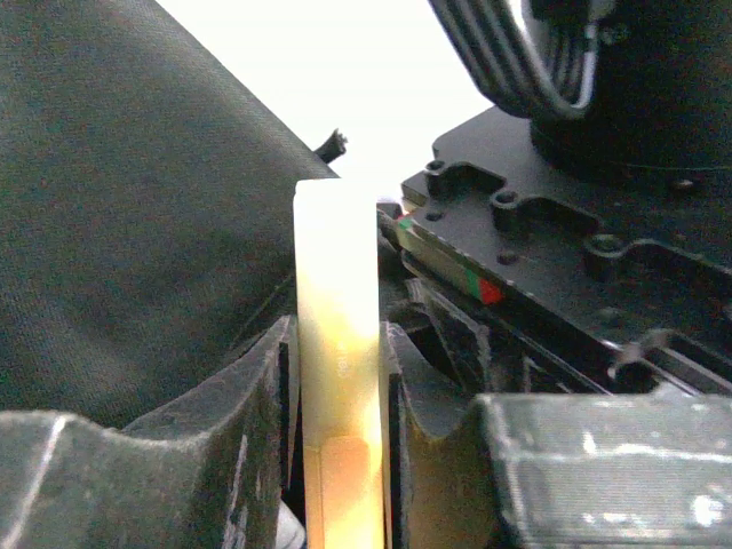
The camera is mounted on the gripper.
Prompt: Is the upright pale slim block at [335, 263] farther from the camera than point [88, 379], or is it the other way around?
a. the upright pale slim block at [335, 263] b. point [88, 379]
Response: b

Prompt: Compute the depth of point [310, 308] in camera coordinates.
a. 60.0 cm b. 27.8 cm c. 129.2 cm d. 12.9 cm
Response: d

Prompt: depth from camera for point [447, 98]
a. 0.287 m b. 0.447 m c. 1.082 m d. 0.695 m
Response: b

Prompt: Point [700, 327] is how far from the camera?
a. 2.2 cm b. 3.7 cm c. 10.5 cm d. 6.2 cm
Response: d

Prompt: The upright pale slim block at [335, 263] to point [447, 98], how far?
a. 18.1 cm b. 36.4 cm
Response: b

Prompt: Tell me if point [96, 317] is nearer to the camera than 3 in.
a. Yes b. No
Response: b

